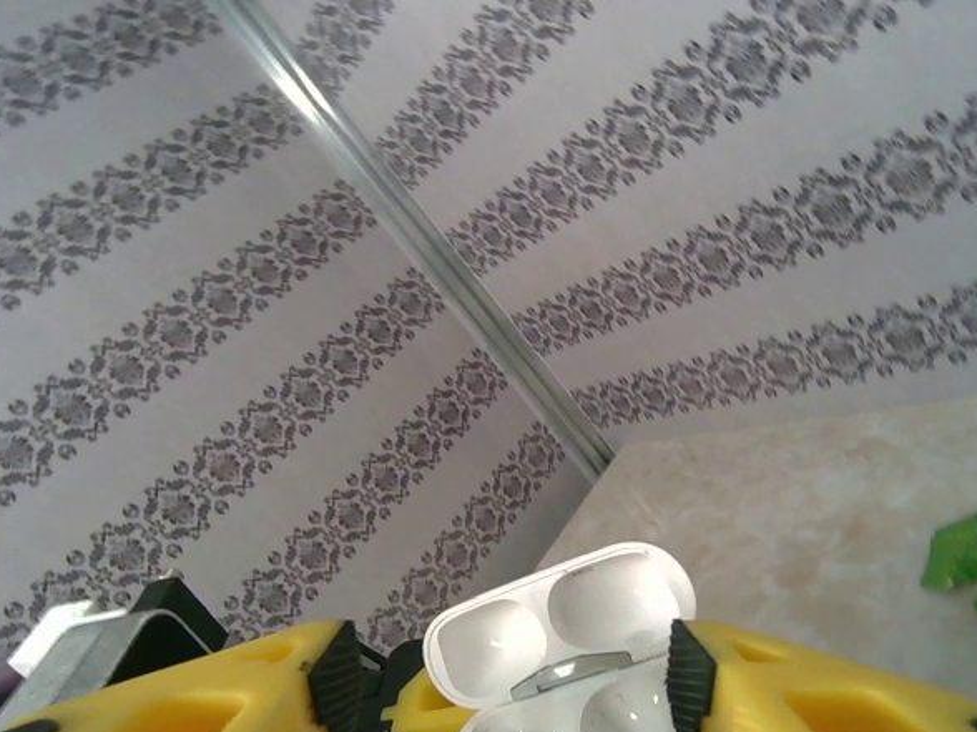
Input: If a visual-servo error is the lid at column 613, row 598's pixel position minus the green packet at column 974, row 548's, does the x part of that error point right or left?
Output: left
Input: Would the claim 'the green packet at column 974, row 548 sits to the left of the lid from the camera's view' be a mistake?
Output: yes
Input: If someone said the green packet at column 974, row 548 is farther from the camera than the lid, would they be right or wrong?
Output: right
